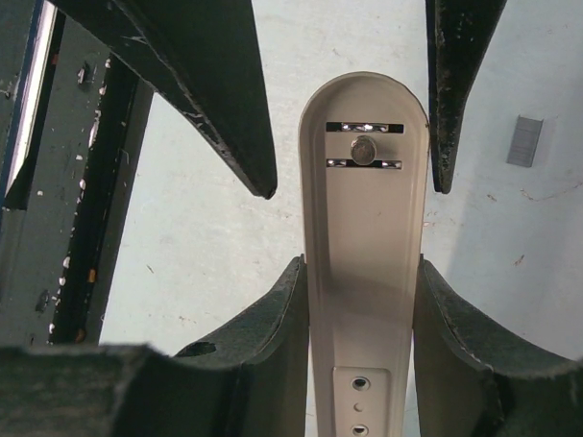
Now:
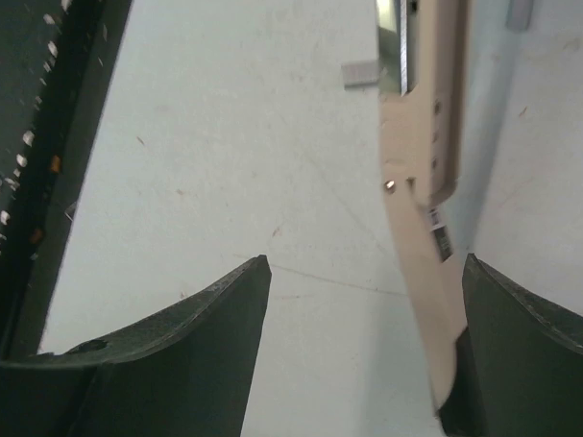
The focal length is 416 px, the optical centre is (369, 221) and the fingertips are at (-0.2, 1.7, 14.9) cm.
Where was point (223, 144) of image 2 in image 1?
[217, 277]
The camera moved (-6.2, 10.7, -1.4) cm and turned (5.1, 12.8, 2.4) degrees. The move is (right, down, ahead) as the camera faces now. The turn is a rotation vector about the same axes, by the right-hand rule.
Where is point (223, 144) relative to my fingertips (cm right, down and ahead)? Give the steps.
Match in image 1: (217, 277)
Lens distortion: small
Corrected for the turn = (217, 277) rotated by (-5.1, -12.8, -2.4) degrees = (100, 334)
Disparity in y = 334 − 144 = 190 px
Pixels from centre = 334 − 221 = 113 px
Depth = (focal length × move down − pixels from centre × move ahead) / disparity = (416 × 10.7 − 113 × (-1.4)) / 190 = (4451.2 − (-158.2)) / 190 = 4609.4 / 190 = 24.3 cm
Right of the camera = (x − centre x) × depth / focal length = (223 − 369) × 24.3 / 416 = -8.5 cm
Down from the camera = (y − centre y) × depth / focal length = (144 − 221) × 24.3 / 416 = -4.5 cm
From the fingertips = (right, down, depth) − fingertips = (-8.5, -4.5, 24.3) − (-0.2, 1.7, 14.9) = (-8.3, -6.2, 9.4) cm
Is that point where the fingertips would close? no
